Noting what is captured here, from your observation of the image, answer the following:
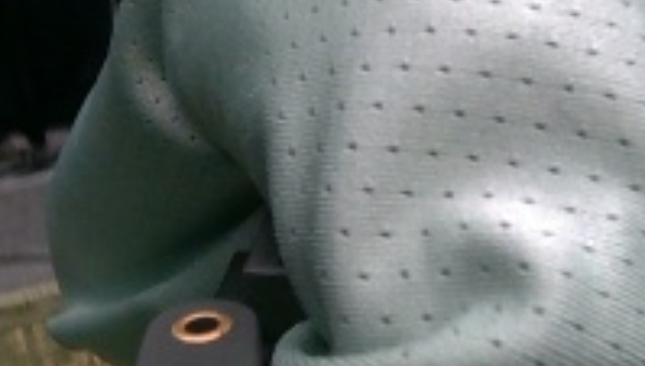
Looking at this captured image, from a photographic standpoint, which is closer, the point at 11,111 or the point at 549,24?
the point at 549,24

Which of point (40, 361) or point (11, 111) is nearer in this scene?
point (40, 361)

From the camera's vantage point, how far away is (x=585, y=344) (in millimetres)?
64

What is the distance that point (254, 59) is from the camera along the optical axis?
0.081 m

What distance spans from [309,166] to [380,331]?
0.061 feet

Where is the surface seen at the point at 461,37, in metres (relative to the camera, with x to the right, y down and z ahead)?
(0.014, -0.015, 0.071)

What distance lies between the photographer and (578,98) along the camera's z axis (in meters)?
0.069

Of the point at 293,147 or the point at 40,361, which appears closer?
the point at 293,147

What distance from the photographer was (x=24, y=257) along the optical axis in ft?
5.087

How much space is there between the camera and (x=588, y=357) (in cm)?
6.4

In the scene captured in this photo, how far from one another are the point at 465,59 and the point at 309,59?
0.017 metres

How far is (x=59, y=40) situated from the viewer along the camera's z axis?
186.9 centimetres

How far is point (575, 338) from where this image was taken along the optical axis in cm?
6.4

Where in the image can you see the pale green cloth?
(504,160)

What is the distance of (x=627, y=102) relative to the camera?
0.068 metres

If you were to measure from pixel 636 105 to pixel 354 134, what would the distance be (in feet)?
0.094

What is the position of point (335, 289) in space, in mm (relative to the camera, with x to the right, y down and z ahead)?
(1, 11, 71)
